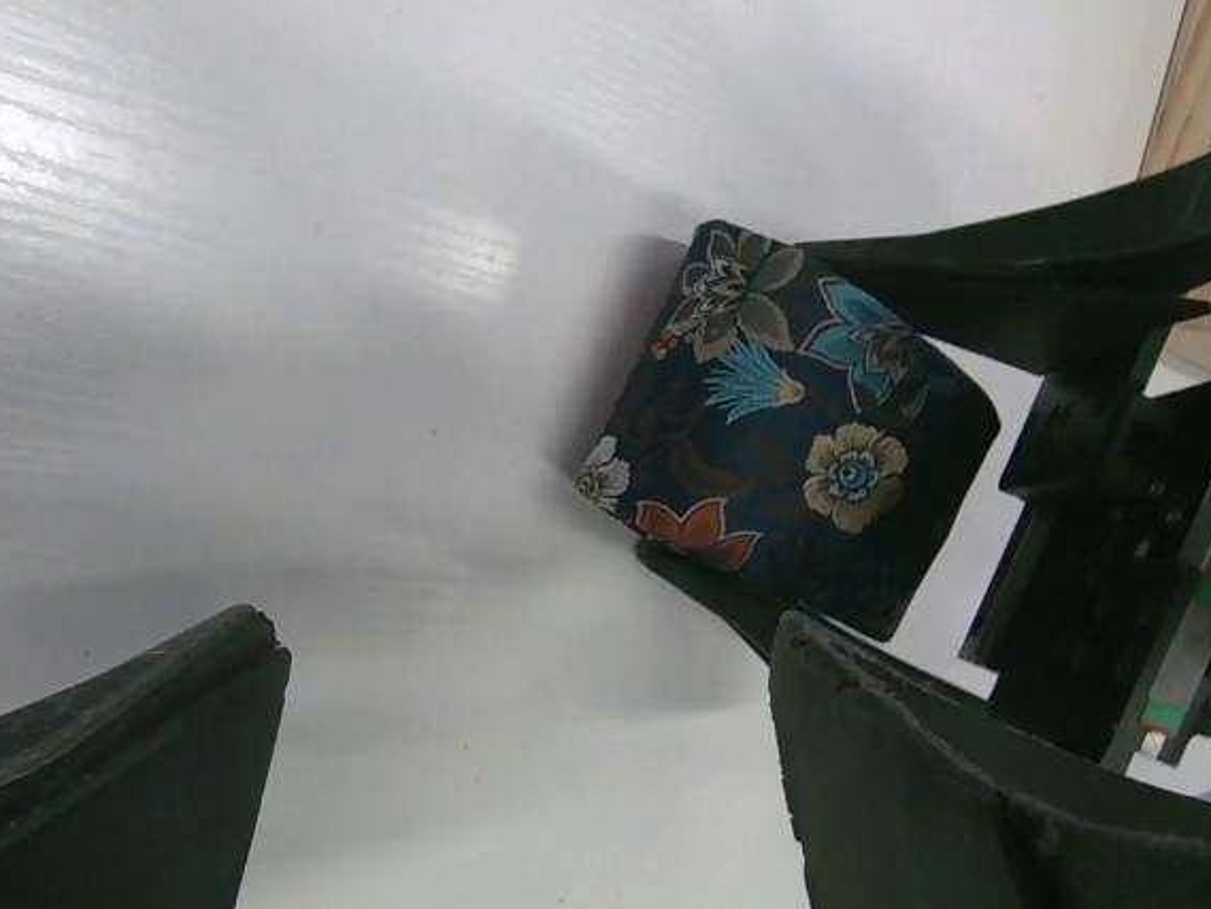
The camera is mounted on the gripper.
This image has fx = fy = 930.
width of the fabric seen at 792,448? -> 8.4 cm
